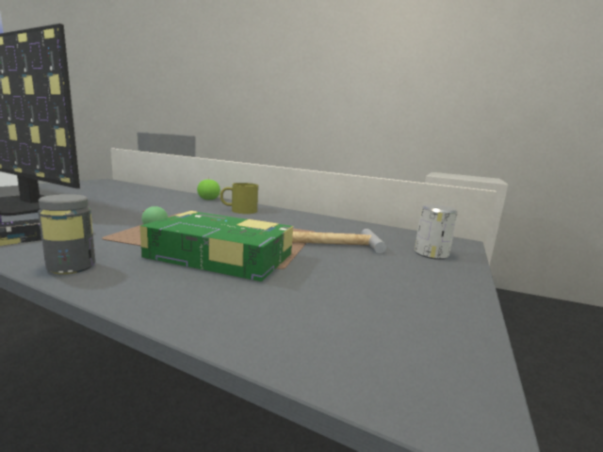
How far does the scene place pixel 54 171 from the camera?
2.605 ft

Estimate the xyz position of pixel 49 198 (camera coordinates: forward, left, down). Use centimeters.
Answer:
(49.7, 38.5, -4.2)

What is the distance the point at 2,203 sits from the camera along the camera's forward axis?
87.2 centimetres

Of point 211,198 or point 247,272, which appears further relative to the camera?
point 211,198

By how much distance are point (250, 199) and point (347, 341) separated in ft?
2.22

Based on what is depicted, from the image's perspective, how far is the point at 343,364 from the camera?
0.35 meters

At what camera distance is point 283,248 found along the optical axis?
0.61m

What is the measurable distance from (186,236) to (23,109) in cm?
63.3

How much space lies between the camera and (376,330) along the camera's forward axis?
421 mm

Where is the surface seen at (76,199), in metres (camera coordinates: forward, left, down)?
(0.504, 0.348, -0.042)

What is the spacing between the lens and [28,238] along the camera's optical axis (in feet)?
2.09

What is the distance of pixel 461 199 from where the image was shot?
918mm

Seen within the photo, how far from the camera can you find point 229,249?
1.757 feet

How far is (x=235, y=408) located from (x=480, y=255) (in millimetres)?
1171

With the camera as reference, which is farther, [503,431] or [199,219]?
[199,219]

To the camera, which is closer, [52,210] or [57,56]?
[52,210]

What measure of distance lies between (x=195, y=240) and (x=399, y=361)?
36.7 cm
